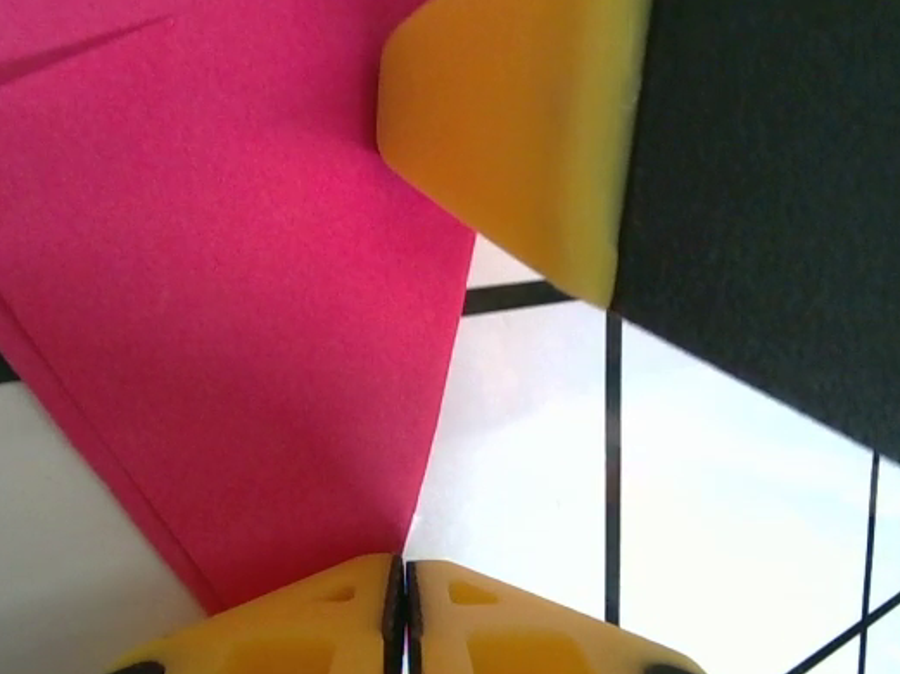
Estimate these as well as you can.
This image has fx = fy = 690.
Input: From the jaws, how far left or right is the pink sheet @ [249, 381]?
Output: 1.8cm to the left.
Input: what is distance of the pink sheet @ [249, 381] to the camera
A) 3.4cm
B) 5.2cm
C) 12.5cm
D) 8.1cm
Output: D
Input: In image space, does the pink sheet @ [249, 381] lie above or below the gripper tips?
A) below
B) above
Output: B
